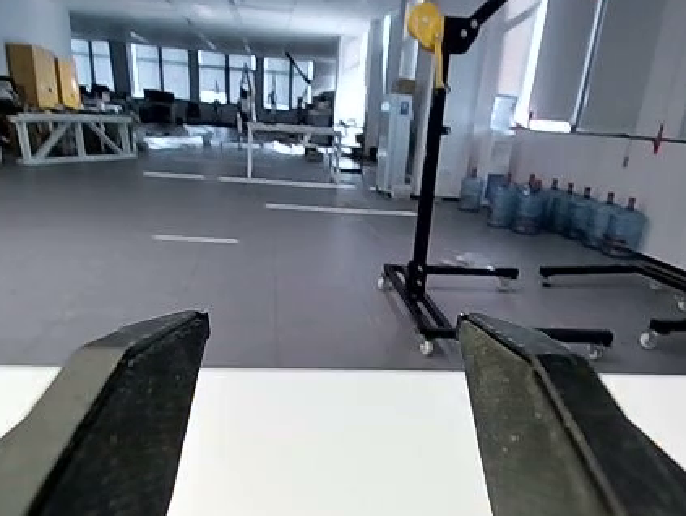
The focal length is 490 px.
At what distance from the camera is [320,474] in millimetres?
353

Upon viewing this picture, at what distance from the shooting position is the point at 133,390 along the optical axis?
68 mm

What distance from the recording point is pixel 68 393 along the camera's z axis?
2.46 inches

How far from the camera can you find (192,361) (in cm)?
8.9

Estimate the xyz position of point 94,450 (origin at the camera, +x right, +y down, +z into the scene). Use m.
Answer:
(-0.030, 0.023, 0.059)

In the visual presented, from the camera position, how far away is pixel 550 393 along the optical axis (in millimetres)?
64

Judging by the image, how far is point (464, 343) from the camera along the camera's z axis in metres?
0.10

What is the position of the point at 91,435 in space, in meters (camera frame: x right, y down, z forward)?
(-0.030, 0.021, 0.058)

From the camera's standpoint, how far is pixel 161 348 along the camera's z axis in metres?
0.08

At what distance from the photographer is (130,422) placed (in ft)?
0.22

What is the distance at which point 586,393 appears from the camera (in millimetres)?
64
